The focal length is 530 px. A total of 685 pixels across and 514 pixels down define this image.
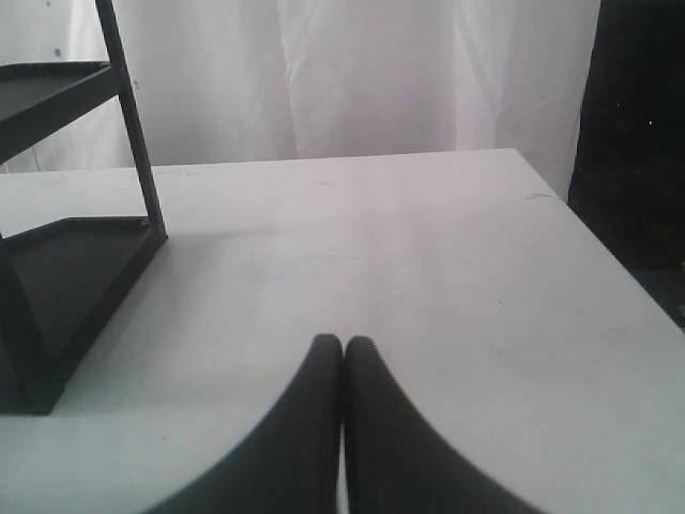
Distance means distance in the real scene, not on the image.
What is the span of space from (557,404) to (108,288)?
35.4 centimetres

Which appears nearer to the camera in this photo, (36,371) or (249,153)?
(36,371)

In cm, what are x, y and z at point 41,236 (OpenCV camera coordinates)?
(-31.0, 0.3, 54.9)

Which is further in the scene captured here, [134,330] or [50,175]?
[50,175]

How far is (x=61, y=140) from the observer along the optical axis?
819 mm

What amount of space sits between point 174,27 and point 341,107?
25.6cm

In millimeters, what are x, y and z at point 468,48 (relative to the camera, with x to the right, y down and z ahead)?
(179, -261, 750)

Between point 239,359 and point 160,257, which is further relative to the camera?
point 160,257

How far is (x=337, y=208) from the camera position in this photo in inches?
23.56

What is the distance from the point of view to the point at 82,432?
33.5 centimetres

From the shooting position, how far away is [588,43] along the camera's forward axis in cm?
75.3

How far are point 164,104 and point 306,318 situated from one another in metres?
0.507

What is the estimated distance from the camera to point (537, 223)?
53.8 cm

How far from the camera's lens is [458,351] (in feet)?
1.232

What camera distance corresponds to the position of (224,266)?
0.503 metres

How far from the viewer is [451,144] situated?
0.821 metres

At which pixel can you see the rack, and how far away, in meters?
(75, 269), 0.484 meters

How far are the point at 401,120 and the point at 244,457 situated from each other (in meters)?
0.765
